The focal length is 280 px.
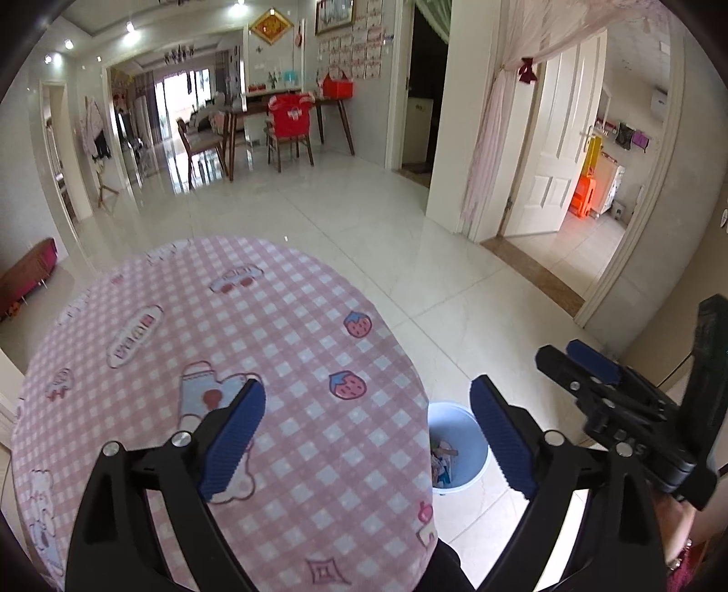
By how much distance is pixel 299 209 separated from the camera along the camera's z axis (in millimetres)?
1837

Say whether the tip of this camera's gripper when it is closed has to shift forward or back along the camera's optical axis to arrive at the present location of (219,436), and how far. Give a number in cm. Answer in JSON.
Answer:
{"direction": "back", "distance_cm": 5.9}

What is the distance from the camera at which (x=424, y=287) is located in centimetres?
132.5

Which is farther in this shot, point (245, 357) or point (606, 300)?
point (606, 300)

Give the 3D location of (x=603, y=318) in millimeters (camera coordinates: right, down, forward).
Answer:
(1210, 74, 1052)

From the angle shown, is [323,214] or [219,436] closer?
[219,436]

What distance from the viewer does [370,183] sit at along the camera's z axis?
2.21 m

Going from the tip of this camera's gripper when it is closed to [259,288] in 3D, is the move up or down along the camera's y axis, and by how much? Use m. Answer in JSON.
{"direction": "up", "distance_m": 0.051}

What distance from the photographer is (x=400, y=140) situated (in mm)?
2307

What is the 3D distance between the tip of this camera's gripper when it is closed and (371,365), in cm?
10.1

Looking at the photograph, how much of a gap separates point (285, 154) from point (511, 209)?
2.51m

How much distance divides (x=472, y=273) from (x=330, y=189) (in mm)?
1317

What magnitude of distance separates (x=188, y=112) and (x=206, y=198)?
308.0 centimetres

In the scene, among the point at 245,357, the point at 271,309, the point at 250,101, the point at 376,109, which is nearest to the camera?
the point at 245,357

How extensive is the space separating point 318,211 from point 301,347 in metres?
1.72

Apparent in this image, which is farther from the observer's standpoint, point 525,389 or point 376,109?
point 376,109

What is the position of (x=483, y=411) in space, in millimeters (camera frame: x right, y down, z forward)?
(44, 40, 93)

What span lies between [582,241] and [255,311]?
2643mm

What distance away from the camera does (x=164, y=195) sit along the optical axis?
7.152 feet

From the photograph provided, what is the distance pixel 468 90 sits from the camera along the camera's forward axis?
3.630 feet

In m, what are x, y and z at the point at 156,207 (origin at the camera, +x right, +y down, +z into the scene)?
(-2.003, -0.914, 1.987)

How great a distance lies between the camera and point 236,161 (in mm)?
2728

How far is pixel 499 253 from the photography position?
62.27 inches

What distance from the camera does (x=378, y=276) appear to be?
1.36m

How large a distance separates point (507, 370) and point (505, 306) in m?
0.38

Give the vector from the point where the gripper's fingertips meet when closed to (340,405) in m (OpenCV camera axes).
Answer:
(-0.020, 0.043, 0.073)

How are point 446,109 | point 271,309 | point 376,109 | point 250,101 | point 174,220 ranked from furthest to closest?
1. point 250,101
2. point 376,109
3. point 174,220
4. point 446,109
5. point 271,309
